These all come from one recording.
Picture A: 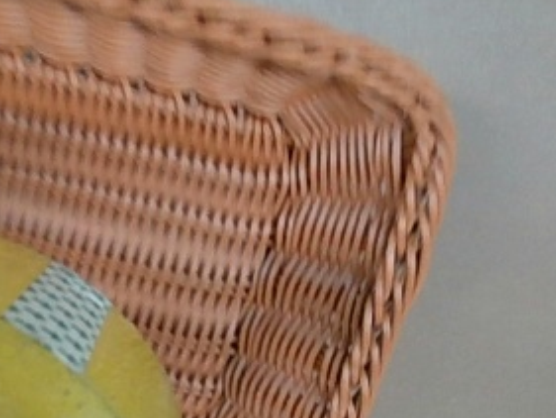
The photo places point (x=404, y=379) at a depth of 0.34 meters.
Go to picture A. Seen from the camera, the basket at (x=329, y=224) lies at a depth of 0.29 meters.
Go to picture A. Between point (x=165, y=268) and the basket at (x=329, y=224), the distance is 0.07 meters.
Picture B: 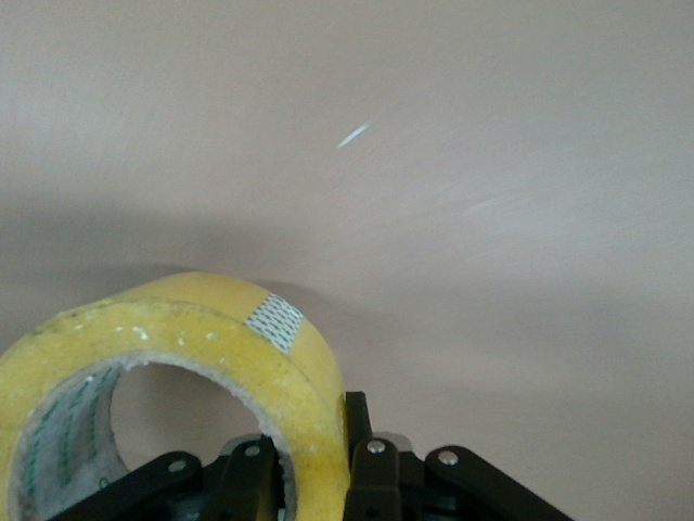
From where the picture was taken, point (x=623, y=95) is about 0.20 meters away.
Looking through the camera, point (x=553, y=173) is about 0.20 meters away.
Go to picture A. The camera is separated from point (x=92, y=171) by 0.29 meters.
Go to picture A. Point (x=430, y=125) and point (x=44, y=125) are 0.14 meters apart.
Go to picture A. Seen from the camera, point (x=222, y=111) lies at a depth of 0.30 meters.
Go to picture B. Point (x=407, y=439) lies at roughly 0.19 meters from the camera.
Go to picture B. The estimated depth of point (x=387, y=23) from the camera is 0.19 meters.
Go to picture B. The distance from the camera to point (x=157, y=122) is 0.18 meters.
